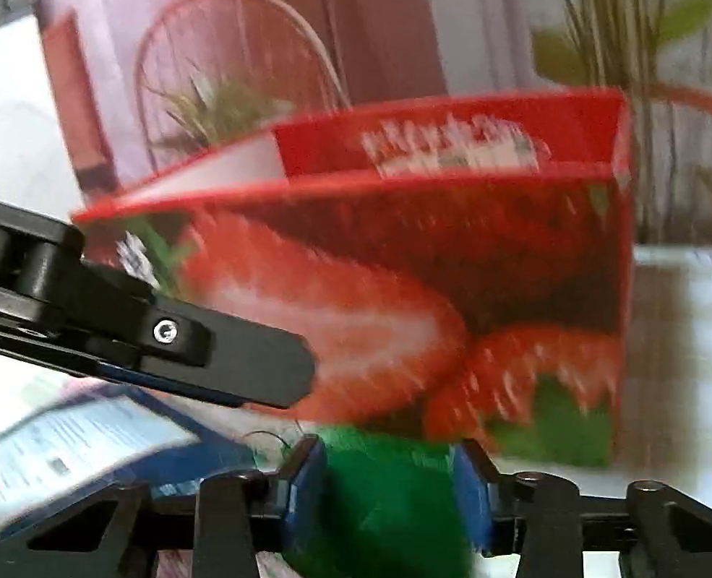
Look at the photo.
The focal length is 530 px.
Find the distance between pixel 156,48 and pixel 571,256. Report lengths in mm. Somewhere around 724 mm.
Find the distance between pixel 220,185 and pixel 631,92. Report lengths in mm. Somewhere around 381 mm.
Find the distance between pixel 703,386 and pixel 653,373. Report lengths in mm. Somewhere around 29 mm.
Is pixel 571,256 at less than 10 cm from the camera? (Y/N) N
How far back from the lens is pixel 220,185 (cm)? That's 42 cm.
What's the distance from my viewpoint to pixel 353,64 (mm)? Its depth is about 548 mm.
